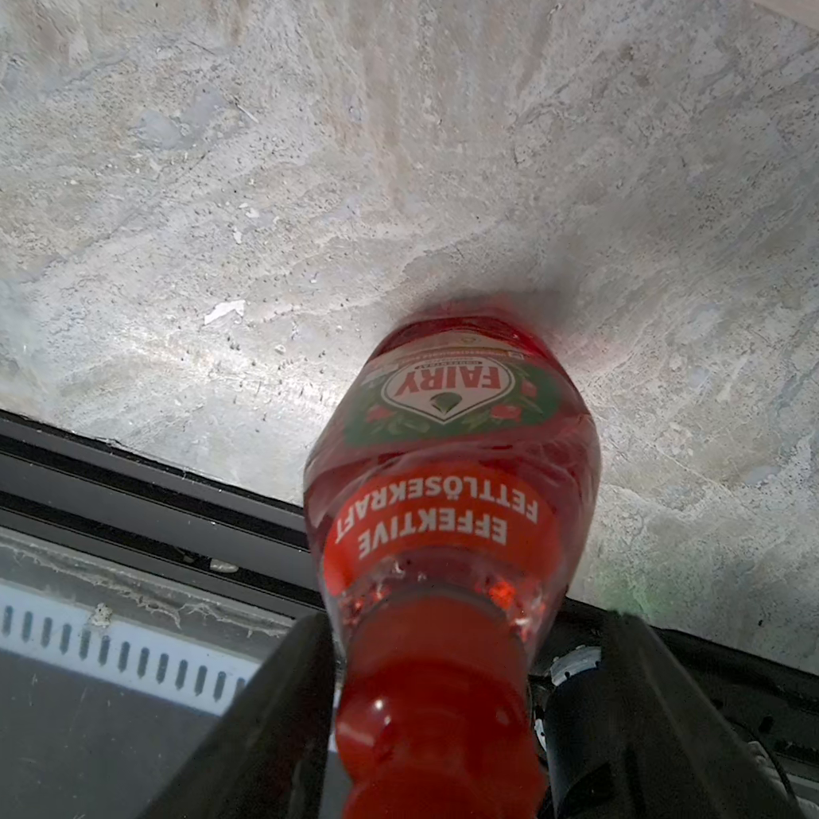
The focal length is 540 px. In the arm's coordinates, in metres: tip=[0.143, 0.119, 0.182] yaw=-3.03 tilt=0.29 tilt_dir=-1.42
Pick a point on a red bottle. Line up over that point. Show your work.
Red bottle: pixel (424, 576)
Going straight down, the gripper lands at: (460, 647)
Gap right in the picture ≈ -0.008 m
Gap up in the picture ≈ 0.005 m
Picture right, in the arm's axes = (cos(yaw), sin(yaw)) = (cos(-3.03), sin(-3.03)) = (-0.994, -0.111)
Picture up, in the arm's axes = (-sin(yaw), cos(yaw)) = (0.111, -0.994)
Move = gap right × picture right + gap up × picture up = -0.008 × (-0.994, -0.111) + 0.005 × (0.111, -0.994) = (0.009, -0.004) m
Target = tip + move = (0.143, 0.119) + (0.009, -0.004) = (0.152, 0.115) m
Distance to move = √(0.009² + (-0.004)²) = 0.010 m
Lined up before the move (within 0.02 m)? 0.010 < 0.02, so yes
